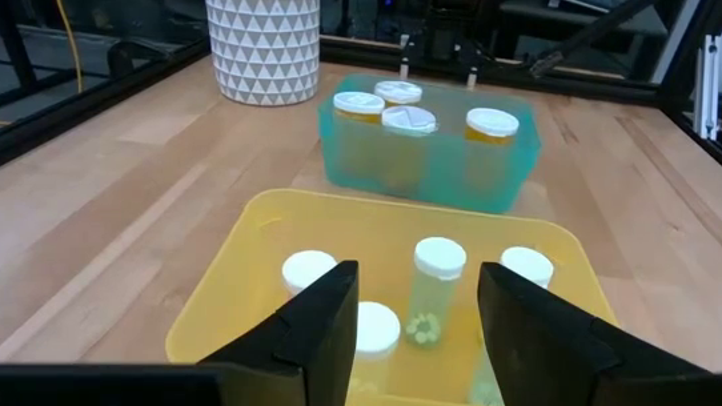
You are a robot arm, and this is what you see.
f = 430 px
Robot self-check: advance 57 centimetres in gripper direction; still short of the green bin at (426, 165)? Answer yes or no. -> No
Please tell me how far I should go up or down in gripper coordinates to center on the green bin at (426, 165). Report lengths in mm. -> Move 34 millimetres down.
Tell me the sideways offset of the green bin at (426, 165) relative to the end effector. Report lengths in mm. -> Maybe 28 millimetres right.
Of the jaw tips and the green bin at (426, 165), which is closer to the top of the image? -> The green bin at (426, 165) is closer to the top edge than the jaw tips.
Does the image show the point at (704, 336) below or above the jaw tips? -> In the image, the point at (704, 336) is below the jaw tips.
